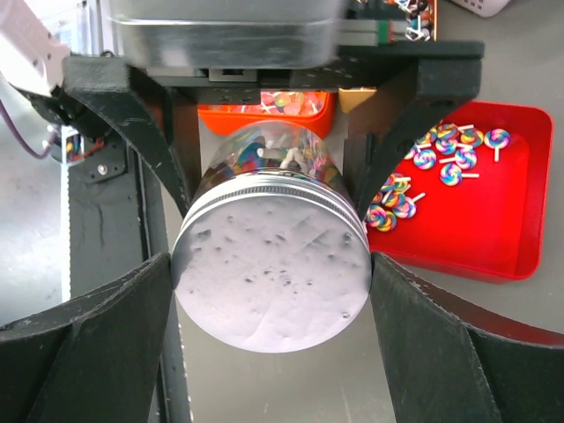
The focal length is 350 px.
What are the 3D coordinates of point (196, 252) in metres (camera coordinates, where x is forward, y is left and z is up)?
(0.136, 0.034, -0.015)

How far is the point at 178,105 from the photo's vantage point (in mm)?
154

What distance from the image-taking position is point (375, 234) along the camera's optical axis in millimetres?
414

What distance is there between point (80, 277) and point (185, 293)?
0.422 metres

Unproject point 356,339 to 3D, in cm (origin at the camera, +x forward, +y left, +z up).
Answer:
(38.9, -8.4, -14.2)

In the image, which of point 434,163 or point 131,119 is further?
point 434,163

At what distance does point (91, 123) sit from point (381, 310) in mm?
520

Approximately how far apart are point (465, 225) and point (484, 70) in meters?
0.215

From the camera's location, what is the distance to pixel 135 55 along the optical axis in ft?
0.202

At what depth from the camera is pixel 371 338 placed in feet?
1.266

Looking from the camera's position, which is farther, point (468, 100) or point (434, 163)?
point (434, 163)

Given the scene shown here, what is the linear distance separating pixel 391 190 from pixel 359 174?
0.259 meters

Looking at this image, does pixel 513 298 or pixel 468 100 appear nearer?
pixel 468 100

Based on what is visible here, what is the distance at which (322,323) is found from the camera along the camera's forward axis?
0.500 feet

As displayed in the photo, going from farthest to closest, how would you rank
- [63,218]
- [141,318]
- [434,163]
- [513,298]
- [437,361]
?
1. [63,218]
2. [434,163]
3. [513,298]
4. [141,318]
5. [437,361]

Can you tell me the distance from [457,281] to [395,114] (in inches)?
12.54

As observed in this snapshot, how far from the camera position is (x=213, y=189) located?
0.445 feet

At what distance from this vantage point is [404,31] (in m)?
0.108

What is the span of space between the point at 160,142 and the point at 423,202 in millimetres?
348

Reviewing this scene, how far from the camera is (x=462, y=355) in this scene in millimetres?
77

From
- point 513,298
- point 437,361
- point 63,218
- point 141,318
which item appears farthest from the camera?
point 63,218

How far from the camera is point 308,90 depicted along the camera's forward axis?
152 mm

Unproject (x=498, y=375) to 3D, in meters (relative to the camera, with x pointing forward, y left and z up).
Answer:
(0.064, -0.041, -0.030)
